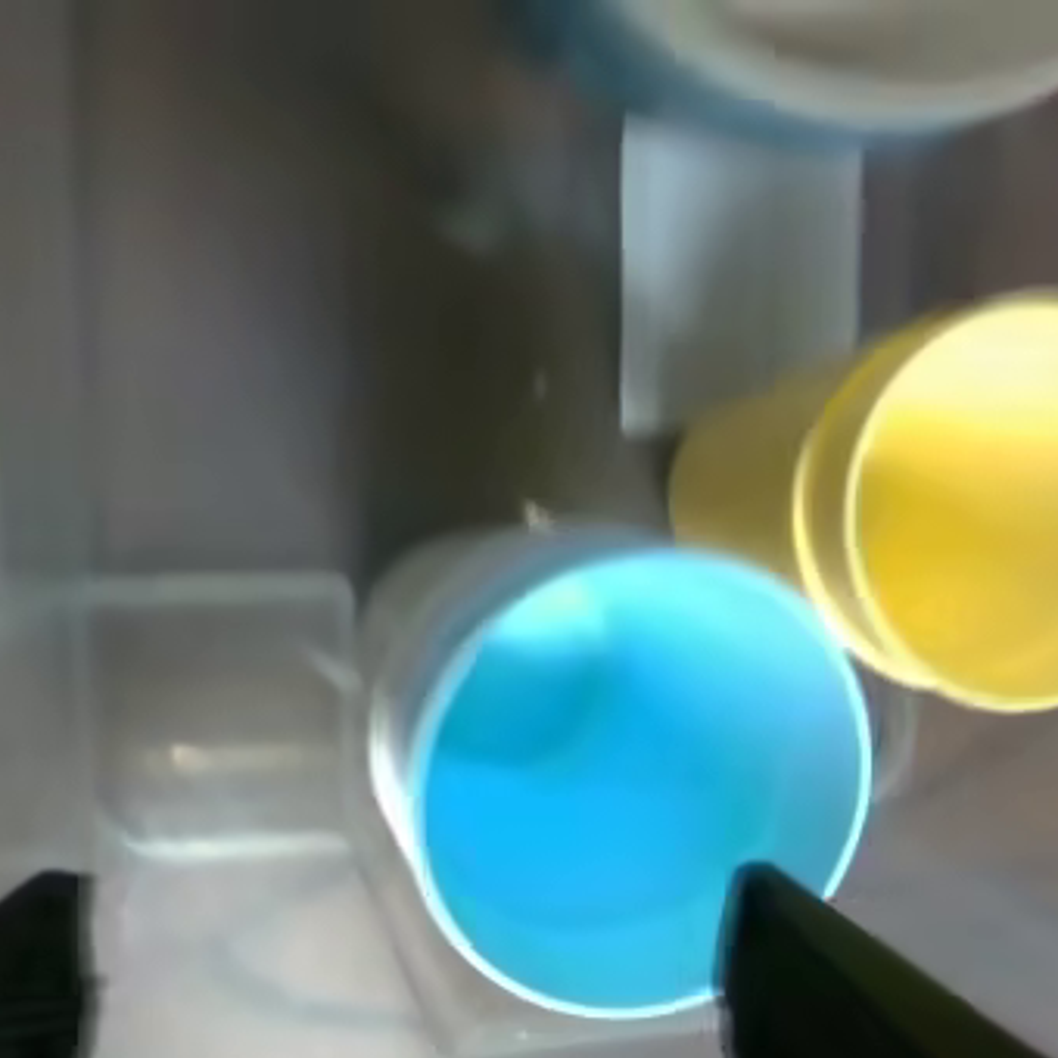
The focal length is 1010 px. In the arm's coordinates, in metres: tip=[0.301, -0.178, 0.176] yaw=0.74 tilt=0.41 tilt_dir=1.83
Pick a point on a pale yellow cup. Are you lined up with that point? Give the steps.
Pale yellow cup: at (969, 483)
Spot straight below the gripper: (249, 623)
Error right in the image ≈ 0.169 m
Error up in the image ≈ 0.040 m
Image right, in the arm's axes = (cos(yaw), sin(yaw)) = (cos(0.74), sin(0.74)) = (0.738, 0.674)
Image up, in the arm's axes = (-sin(yaw), cos(yaw)) = (-0.674, 0.738)
Move = error right * image right + error up * image up = 0.169 * (0.738, 0.674) + 0.040 * (-0.674, 0.738) = (0.098, 0.143) m
Goal = tip + move = (0.301, -0.178) + (0.098, 0.143) = (0.399, -0.035) m
Length of the move = sqrt(0.098^2 + 0.143^2) = 0.173 m
Lined up (within 0.02 m)? 0.173 >= 0.02, so no
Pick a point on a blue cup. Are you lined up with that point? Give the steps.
Blue cup: at (636, 757)
Spot straight below the gripper: (249, 623)
Error right in the image ≈ 0.086 m
Error up in the image ≈ -0.024 m
Image right, in the arm's axes = (cos(yaw), sin(yaw)) = (cos(0.74), sin(0.74)) = (0.738, 0.674)
Image up, in the arm's axes = (-sin(yaw), cos(yaw)) = (-0.674, 0.738)
Move = error right * image right + error up * image up = 0.086 * (0.738, 0.674) + (-0.024) * (-0.674, 0.738) = (0.080, 0.040) m
Goal = tip + move = (0.301, -0.178) + (0.080, 0.040) = (0.381, -0.138) m
Length of the move = sqrt(0.080^2 + 0.040^2) = 0.089 m
Lined up (within 0.02 m)? 0.089 >= 0.02, so no
